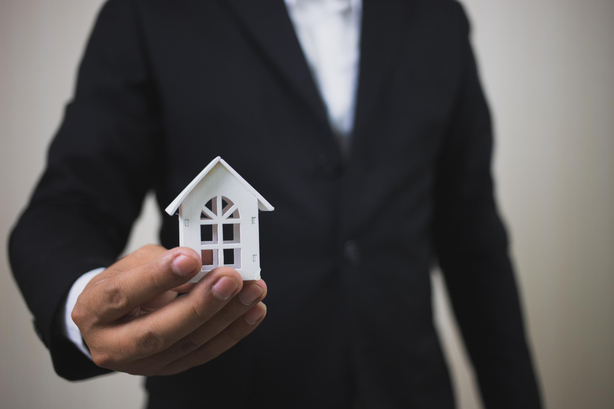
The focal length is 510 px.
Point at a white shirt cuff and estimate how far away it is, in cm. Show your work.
Position in the image: (69, 308)
Edge pixels: (74, 343), (85, 273)
Size in the image = sqrt((85 - 74)**2 + (343 - 273)**2) = 71 px
Physical size ~ 5.5 cm
Depth = focal length * physical size / size in the image = 510 * 5.5 / 71 = 39.5 cm
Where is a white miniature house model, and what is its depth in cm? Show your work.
Position in the image: (221, 220)
Edge pixels: (207, 165), (243, 279)
Size in the image = sqrt((243 - 207)**2 + (279 - 165)**2) = 120 px
Physical size ~ 8.1 cm
Depth = focal length * physical size / size in the image = 510 * 8.1 / 120 = 34.4 cm
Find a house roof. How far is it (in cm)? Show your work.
Position in the image: (204, 173)
Edge pixels: (179, 193), (255, 189)
Size in the image = sqrt((255 - 179)**2 + (193 - 189)**2) = 76 px
Physical size ~ 4.9 cm
Depth = focal length * physical size / size in the image = 510 * 4.9 / 76 = 32.9 cm
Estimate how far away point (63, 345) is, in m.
0.409
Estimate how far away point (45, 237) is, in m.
0.432
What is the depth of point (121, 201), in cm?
55.8
